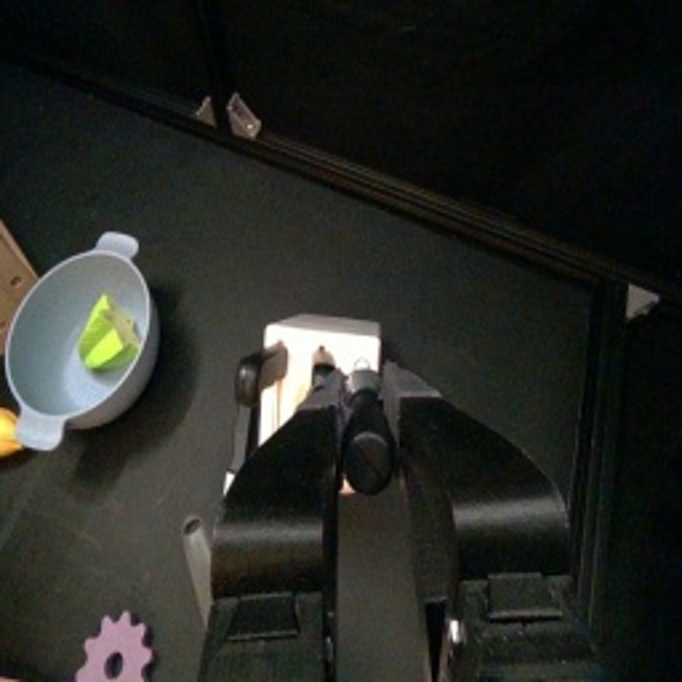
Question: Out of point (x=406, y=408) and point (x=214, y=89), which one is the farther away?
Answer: Point (x=214, y=89).

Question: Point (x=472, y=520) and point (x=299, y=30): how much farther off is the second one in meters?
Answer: 0.300m.

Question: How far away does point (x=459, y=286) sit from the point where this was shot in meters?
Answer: 0.416m.

